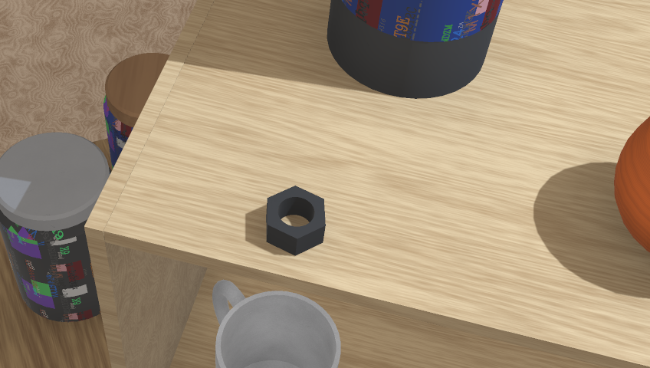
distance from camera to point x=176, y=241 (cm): 41
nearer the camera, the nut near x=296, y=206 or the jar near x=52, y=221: nut
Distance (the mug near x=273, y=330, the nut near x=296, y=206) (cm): 21
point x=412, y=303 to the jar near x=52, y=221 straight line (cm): 26
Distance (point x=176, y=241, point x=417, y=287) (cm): 11
